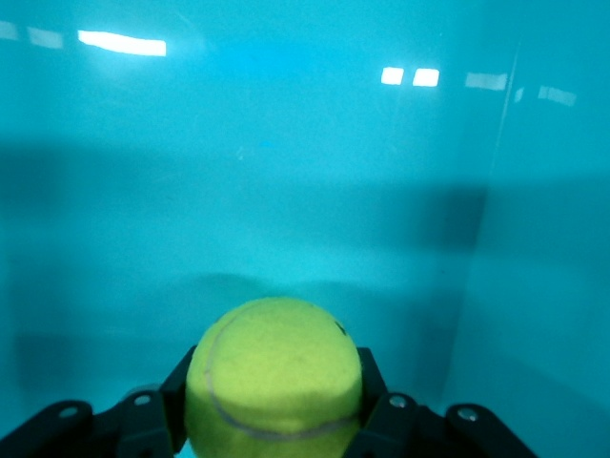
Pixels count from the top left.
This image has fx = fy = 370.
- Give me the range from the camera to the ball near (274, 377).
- 4.5 inches
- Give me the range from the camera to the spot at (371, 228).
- 7.3 inches
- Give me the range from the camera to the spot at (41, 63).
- 6.0 inches
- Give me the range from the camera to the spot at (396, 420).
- 4.1 inches
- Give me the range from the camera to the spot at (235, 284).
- 7.3 inches
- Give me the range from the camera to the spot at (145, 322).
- 7.3 inches
